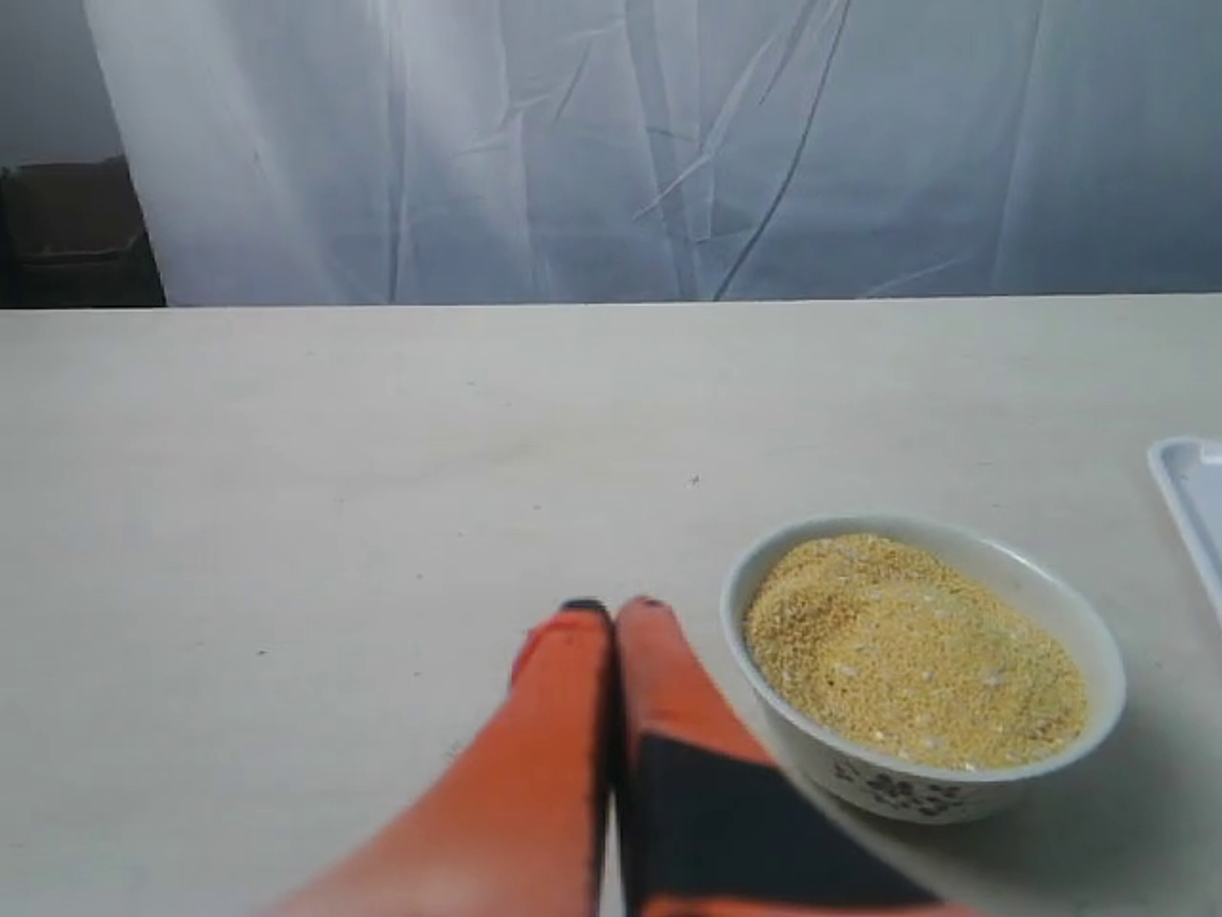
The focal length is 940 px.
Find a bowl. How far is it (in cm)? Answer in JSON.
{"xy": [892, 788], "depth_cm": 27.4}
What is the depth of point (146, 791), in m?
0.326
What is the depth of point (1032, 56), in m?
0.718
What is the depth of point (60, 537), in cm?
44.9
